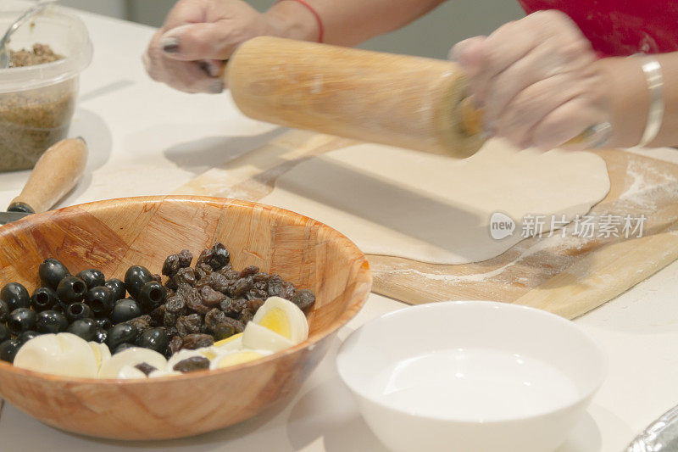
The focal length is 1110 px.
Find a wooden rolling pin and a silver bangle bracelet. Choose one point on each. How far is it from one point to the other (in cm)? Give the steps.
Wooden rolling pin: at (357, 95), depth ≈ 98.2 cm
Silver bangle bracelet: at (654, 101), depth ≈ 90.2 cm
Gap in the image plane ≈ 24.1 cm
Depth gap = 98.2 - 90.2 = 8.0 cm
Distance = √(gap in the image plane² + depth gap²) = √(24.1² + 8.0²) = 25.4 cm
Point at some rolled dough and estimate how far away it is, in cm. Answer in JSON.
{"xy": [438, 196], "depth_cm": 107.9}
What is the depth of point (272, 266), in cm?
84.9
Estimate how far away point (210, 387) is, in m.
0.682
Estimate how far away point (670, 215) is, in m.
1.010
